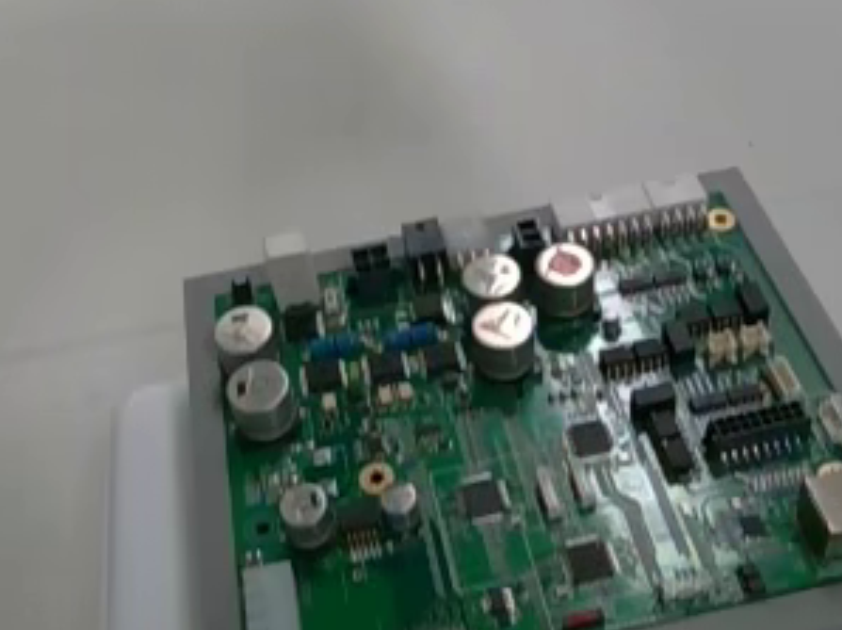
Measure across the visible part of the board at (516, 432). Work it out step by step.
Actual size ≈ 17.0 cm
Edges: (229, 496), (823, 364)
Size in pixels = √((823 - 229)² + (496 - 364)²) = 608 px
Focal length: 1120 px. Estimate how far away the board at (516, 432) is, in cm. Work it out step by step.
Distance = focal length × actual size / size in pixels = 1120 × 17.0 / 608 = 31.3 cm
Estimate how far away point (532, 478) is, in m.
0.299
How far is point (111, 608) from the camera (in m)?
0.330
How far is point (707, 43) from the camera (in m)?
0.688
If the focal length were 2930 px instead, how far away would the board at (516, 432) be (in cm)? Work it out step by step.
Distance = focal length × actual size / size in pixels = 2930 × 17.0 / 608 = 81.9 cm
